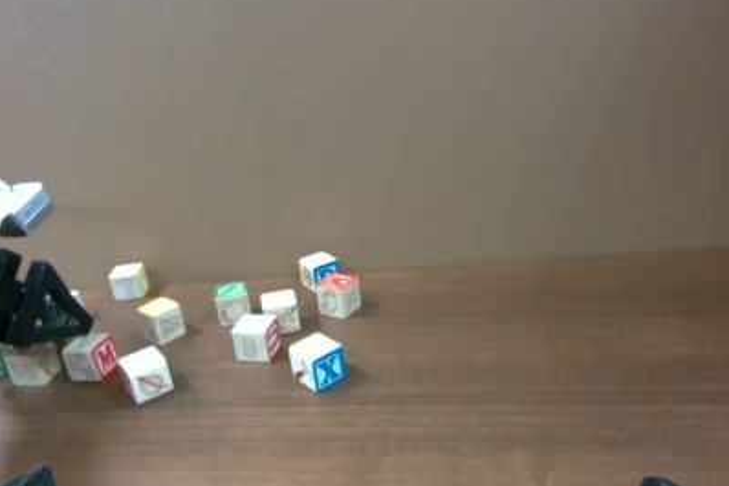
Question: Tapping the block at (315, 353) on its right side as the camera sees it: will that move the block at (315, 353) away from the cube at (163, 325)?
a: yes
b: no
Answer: b

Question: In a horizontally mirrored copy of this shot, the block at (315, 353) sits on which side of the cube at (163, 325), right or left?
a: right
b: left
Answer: b

